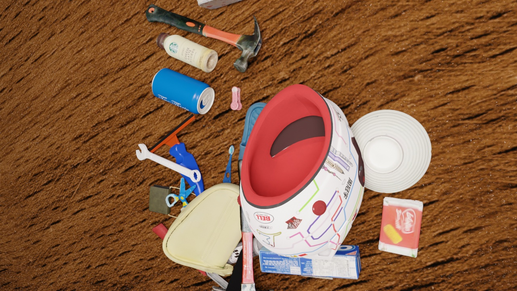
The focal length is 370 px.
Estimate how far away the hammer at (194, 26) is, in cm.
88.7
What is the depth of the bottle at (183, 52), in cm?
92.2
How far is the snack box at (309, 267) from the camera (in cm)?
84.5
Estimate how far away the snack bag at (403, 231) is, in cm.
77.0
